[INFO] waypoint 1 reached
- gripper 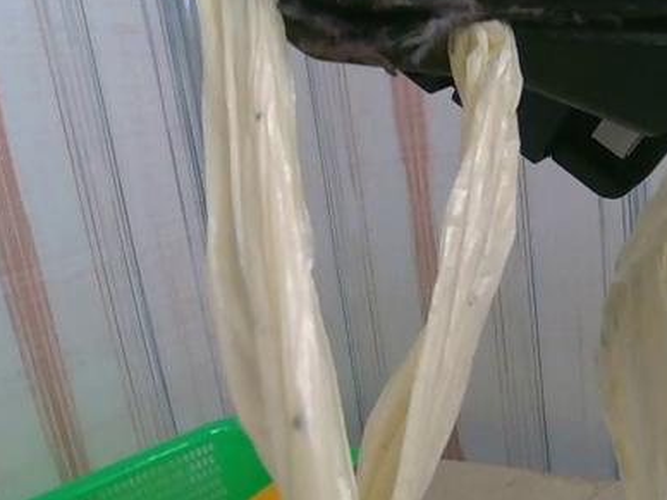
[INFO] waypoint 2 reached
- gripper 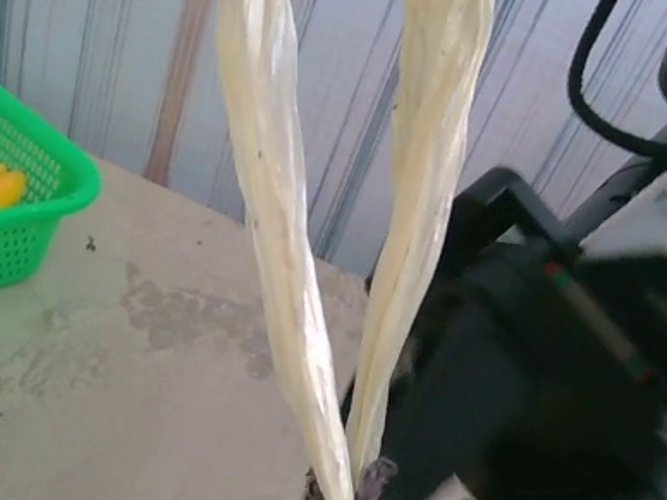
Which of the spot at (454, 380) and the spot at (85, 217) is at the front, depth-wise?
the spot at (454, 380)
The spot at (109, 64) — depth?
~0.776 metres
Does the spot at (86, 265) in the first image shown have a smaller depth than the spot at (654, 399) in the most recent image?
nope
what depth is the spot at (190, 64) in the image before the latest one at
~0.844 metres
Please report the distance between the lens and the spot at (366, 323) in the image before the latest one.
~0.830 metres
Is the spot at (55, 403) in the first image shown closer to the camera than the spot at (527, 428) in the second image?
nope
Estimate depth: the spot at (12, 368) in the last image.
~0.472 metres
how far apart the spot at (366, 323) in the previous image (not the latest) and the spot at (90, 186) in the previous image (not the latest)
~0.357 metres
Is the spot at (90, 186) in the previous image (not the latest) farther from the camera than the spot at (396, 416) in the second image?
yep
